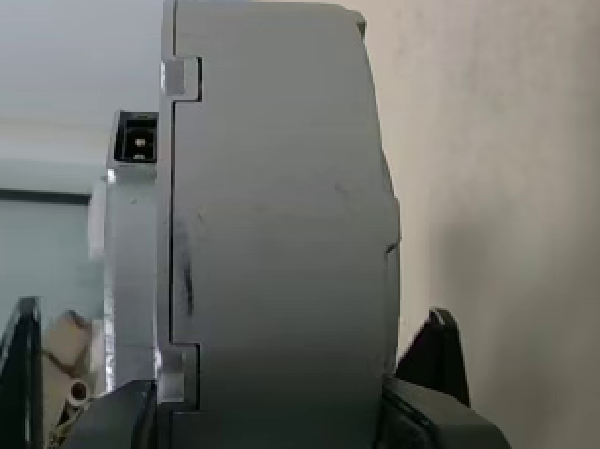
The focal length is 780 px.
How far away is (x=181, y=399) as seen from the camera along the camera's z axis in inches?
3.33

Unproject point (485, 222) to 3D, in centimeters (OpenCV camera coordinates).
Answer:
(6.0, 0.0, 27.1)

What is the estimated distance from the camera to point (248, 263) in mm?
87

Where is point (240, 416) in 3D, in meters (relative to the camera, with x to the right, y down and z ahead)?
(-0.007, 0.022, 0.087)

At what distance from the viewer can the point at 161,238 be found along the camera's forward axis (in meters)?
0.086

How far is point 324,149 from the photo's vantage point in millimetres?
96

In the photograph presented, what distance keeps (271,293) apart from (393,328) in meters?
0.015

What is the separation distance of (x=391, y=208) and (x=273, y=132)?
0.017m

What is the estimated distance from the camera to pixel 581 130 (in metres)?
0.224

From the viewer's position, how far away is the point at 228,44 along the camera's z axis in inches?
4.15

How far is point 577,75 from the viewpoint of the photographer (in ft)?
0.748

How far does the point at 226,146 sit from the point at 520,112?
18.0cm

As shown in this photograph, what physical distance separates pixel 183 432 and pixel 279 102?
1.66 inches

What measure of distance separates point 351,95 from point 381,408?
3.9 cm

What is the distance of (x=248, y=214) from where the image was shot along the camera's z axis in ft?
0.293

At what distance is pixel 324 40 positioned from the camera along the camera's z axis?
0.355 ft

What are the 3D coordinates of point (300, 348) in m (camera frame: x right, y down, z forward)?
(0.000, 0.014, 0.087)
